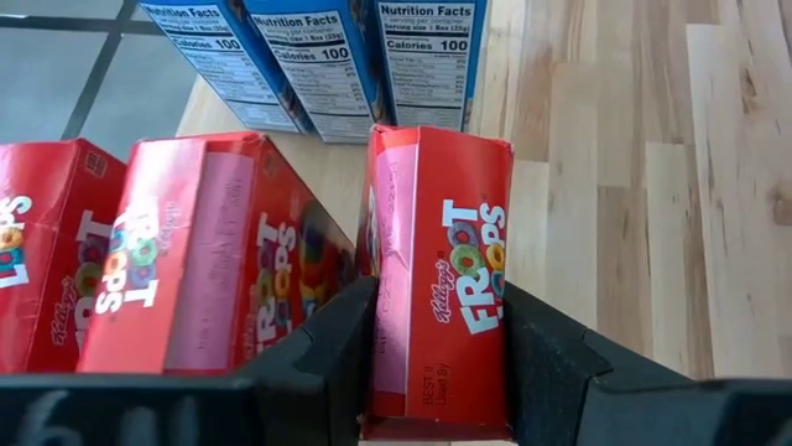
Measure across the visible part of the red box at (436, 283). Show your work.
True size ≈ 2.8 cm
Endpoints: (380, 283), (503, 284)
Size in the image = √((503 − 380)² + (284 − 283)²) = 123 px
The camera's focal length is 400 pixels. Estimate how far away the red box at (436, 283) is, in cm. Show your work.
Distance from the camera = focal length × true size / size in the image = 400 × 2.8 / 123 = 9.1 cm
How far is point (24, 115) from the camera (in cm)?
160.0
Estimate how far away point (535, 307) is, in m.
0.09
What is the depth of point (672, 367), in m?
0.32
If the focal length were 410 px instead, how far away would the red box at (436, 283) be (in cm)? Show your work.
Distance from the camera = focal length × true size / size in the image = 410 × 2.8 / 123 = 9.3 cm
